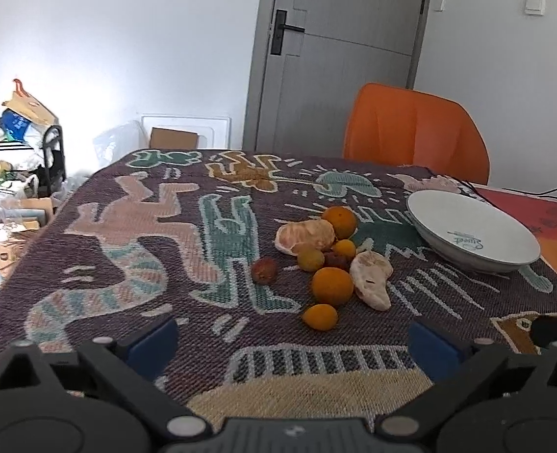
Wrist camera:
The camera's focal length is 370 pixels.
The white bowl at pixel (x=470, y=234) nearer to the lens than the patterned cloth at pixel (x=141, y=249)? No.
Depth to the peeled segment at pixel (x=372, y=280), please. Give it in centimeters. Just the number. 34.3
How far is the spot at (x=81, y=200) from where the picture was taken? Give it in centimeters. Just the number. 44.4
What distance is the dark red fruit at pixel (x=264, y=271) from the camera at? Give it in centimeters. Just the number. 33.6
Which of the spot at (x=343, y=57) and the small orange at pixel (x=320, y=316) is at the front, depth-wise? small orange at pixel (x=320, y=316)
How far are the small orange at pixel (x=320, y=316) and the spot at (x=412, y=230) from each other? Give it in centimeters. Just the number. 24.9
